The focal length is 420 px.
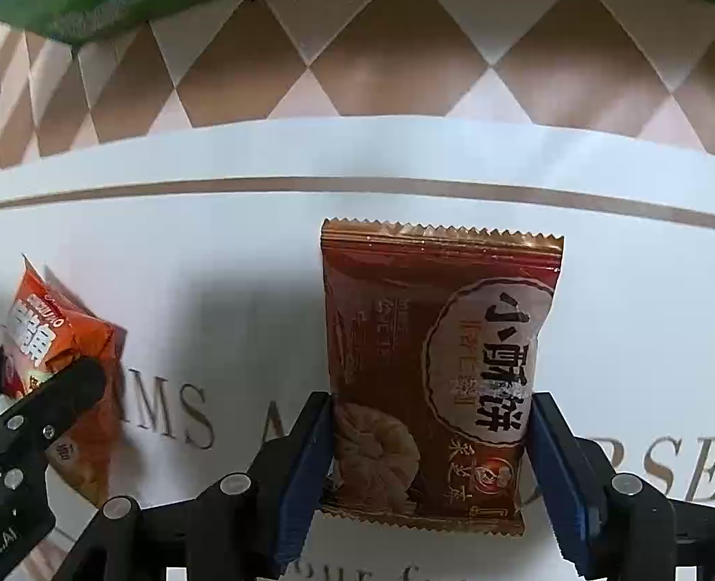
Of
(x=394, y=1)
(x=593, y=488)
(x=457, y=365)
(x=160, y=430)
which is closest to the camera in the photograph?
(x=593, y=488)

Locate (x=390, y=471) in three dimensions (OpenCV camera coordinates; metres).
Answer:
(0.007, 0.045, 0.098)

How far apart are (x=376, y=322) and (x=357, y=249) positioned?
1.6 centimetres

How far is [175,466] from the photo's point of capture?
153 mm

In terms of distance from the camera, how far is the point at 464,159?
0.365 ft

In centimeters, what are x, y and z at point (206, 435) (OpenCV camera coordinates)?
(-5.8, 5.3, 14.6)

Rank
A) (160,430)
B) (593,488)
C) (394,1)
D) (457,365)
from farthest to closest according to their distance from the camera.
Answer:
(160,430), (394,1), (457,365), (593,488)

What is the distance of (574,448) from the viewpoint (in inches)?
2.94

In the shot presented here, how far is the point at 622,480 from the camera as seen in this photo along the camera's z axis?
62 millimetres

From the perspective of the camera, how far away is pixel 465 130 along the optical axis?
0.11 m

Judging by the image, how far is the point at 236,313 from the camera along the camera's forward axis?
13.6 centimetres

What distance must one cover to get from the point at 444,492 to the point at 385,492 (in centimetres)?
1.5

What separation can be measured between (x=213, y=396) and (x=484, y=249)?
0.359 ft

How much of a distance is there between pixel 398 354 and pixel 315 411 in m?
0.03

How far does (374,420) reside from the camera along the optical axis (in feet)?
0.32

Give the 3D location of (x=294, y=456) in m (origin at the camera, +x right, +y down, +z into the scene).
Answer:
(-0.014, 0.035, 0.084)

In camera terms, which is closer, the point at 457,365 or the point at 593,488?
the point at 593,488

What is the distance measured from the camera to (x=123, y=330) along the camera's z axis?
0.15 metres

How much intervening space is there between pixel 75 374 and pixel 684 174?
21.0 centimetres

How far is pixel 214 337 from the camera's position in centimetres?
14.0

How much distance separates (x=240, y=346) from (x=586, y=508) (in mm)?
112
